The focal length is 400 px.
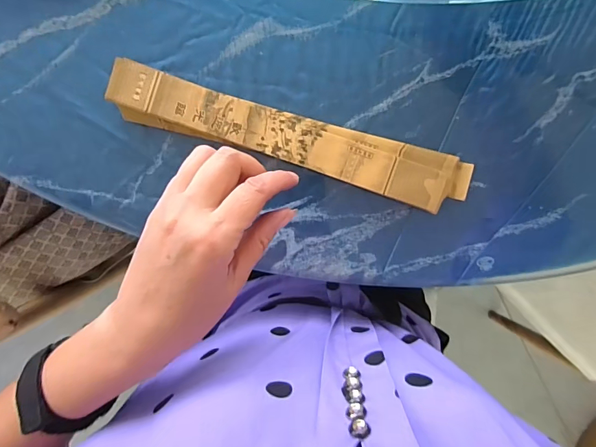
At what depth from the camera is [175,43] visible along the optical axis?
1.015 ft

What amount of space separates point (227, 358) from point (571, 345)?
66.9cm

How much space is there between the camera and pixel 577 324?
2.233 ft

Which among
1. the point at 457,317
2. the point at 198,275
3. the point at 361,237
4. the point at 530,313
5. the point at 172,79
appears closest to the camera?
the point at 198,275

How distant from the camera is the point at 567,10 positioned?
0.322 m

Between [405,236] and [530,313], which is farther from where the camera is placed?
[530,313]

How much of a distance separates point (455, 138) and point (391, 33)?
10.0cm

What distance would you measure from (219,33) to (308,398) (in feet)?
0.898

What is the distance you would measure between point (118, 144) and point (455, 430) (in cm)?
30.1

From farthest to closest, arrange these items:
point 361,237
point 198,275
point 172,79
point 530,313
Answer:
1. point 530,313
2. point 361,237
3. point 172,79
4. point 198,275

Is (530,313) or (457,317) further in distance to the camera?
(457,317)

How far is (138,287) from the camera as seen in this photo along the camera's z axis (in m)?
0.230

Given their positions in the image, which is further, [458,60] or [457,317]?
[457,317]

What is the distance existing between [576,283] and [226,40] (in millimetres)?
670

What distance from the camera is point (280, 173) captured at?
250mm

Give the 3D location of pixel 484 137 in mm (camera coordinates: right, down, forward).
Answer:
(154, -71, 329)

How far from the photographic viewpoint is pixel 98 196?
1.042 ft

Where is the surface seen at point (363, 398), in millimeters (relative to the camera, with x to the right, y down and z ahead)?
(40, 108, 244)

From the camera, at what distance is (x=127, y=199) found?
32.0 centimetres

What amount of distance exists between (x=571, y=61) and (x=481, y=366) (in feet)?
3.316

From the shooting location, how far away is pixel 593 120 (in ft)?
1.095

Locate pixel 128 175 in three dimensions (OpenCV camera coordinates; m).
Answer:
(-0.135, -0.039, 0.317)

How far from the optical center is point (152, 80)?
29.5 centimetres
